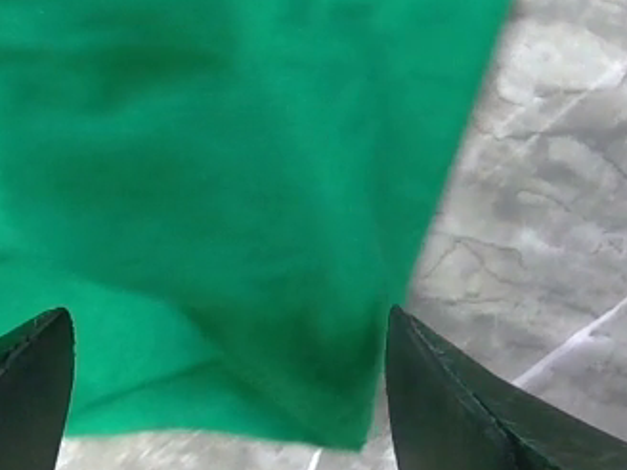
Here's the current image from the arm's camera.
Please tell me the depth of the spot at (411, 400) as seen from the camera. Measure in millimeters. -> ~127 mm
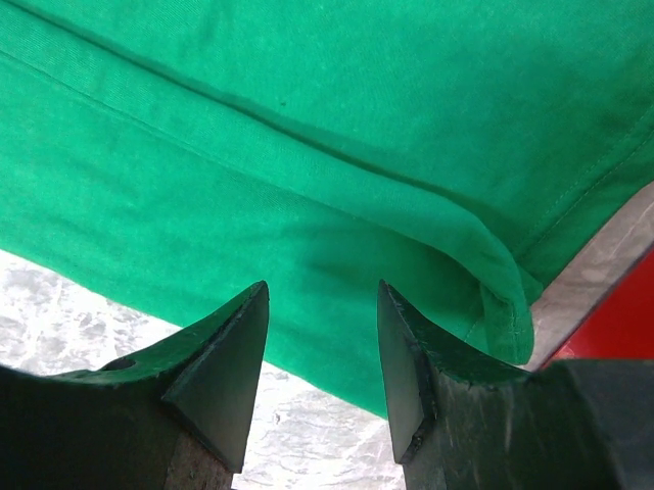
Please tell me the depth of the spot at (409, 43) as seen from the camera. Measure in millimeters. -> ~136 mm
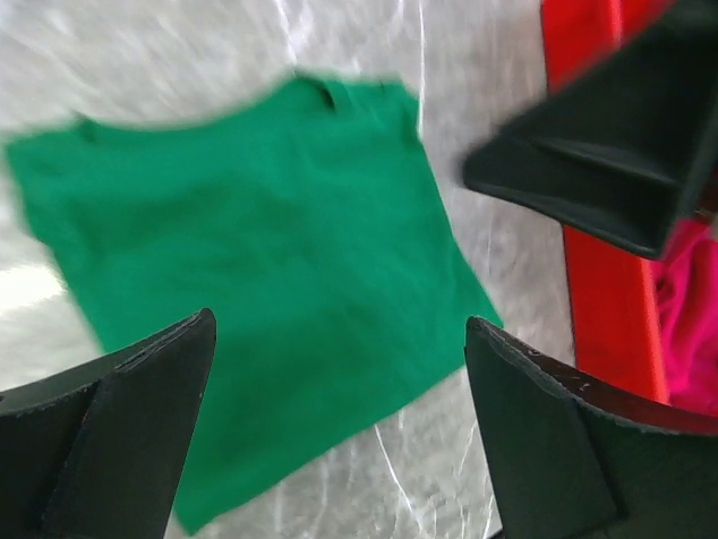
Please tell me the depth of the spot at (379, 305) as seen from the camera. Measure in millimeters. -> ~293 mm
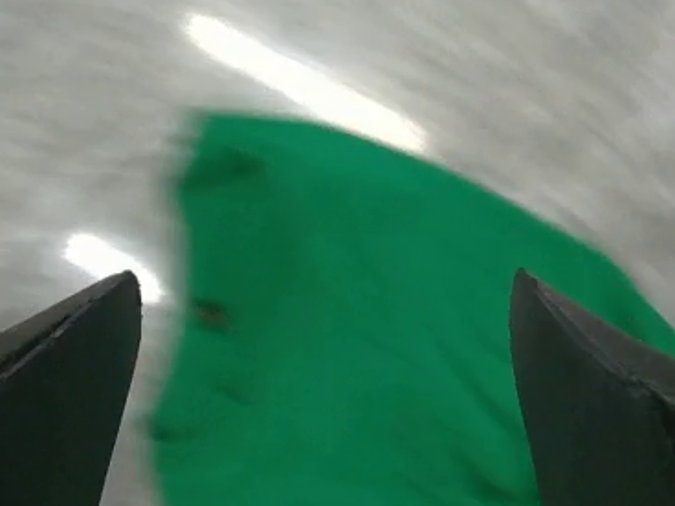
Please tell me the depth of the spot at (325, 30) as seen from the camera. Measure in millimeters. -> ~393 mm
